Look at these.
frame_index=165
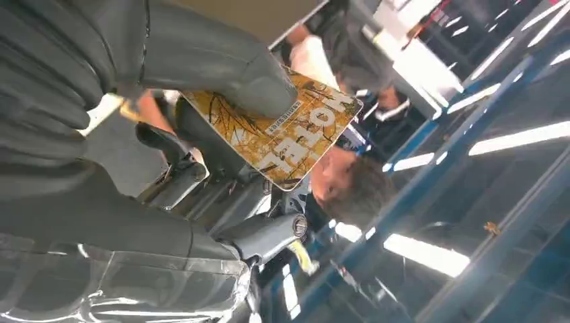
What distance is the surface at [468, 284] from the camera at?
about 2.0 meters
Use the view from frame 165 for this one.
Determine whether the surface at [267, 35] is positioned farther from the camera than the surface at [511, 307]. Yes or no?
no
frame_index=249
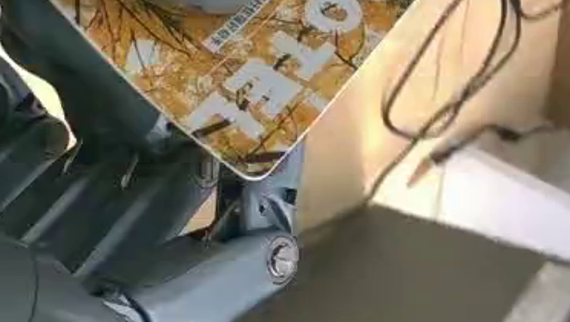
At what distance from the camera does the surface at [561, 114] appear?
about 0.8 meters
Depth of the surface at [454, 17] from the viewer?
about 0.5 meters
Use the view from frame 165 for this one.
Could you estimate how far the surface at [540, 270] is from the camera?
about 1.8 meters
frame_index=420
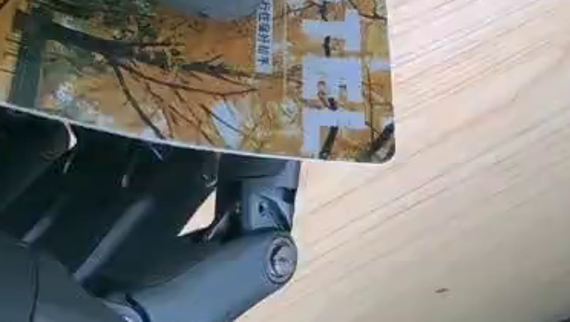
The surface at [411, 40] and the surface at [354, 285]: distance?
about 0.1 meters
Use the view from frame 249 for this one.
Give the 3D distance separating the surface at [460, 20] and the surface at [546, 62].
about 0.2 meters
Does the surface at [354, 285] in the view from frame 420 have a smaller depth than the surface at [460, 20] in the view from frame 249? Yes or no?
yes
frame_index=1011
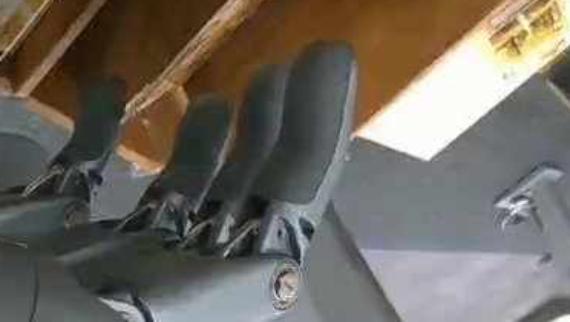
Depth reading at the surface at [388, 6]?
about 0.2 meters
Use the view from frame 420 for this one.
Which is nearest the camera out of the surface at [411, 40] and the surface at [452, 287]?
the surface at [411, 40]
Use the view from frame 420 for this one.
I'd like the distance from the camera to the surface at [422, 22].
about 0.2 meters
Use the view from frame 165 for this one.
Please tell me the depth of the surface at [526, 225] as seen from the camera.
about 2.0 meters
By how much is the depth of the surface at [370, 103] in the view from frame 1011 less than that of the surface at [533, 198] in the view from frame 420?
0.1 meters
